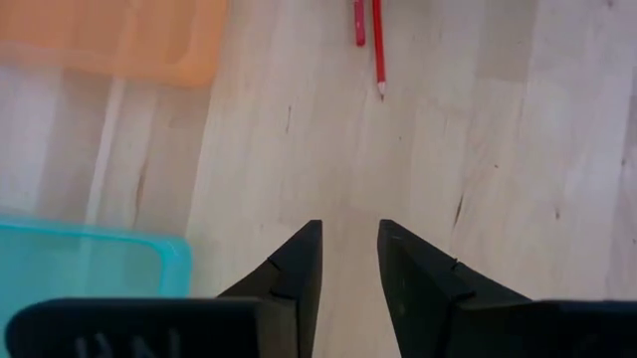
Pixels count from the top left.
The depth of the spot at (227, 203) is 29 cm.
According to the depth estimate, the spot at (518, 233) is 29 cm from the camera.
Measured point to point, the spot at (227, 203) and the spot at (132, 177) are 9 cm apart.
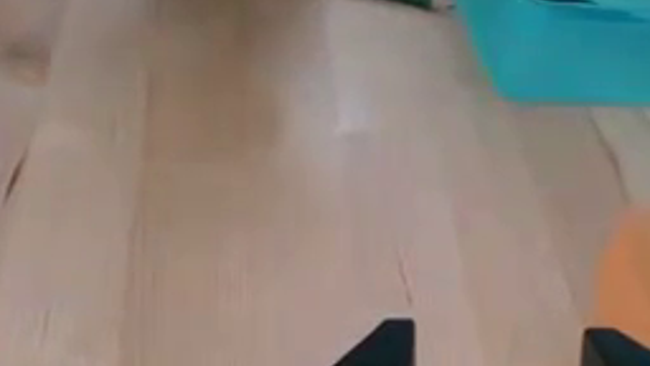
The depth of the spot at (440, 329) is 33 cm.
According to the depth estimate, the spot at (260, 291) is 34 cm from the camera.
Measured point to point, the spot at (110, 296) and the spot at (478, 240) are 16 cm apart.
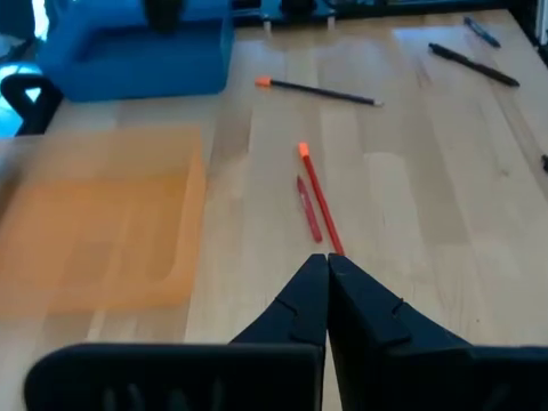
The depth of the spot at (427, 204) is 40 cm.
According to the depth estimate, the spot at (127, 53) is 62 cm from the camera.
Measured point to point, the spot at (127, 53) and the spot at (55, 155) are 26 cm apart.
